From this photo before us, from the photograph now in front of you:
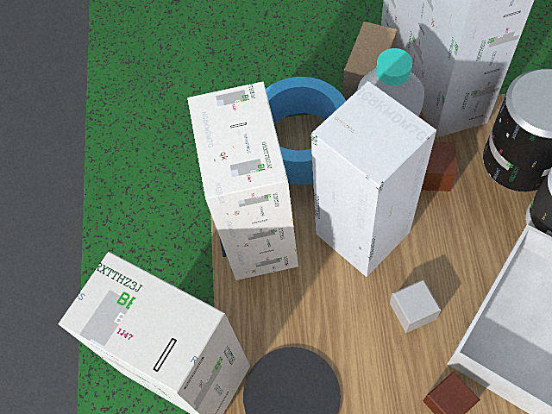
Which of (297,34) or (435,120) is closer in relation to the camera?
(435,120)

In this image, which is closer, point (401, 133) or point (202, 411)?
point (401, 133)

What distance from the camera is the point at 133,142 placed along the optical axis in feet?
2.413

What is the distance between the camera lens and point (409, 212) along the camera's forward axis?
0.605 metres

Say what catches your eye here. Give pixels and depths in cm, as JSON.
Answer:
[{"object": "block", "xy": [415, 305], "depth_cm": 60.0}]

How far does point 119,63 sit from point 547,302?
0.528 metres

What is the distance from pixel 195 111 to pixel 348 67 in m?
0.227

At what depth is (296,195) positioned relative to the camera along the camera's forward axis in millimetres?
692

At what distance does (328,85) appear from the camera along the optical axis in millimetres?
691

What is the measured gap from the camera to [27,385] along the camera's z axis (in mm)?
1425

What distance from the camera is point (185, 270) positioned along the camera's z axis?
66.5 centimetres

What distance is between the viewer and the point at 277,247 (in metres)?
0.604

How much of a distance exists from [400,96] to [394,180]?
122 millimetres

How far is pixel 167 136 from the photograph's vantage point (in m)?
0.736

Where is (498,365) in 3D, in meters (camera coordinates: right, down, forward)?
(0.199, 0.141, 0.600)

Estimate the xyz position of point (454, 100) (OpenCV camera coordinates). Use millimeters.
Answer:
(172, -103, 652)

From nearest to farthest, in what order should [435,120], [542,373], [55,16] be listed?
[542,373] < [435,120] < [55,16]

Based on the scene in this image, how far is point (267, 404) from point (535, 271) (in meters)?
0.279
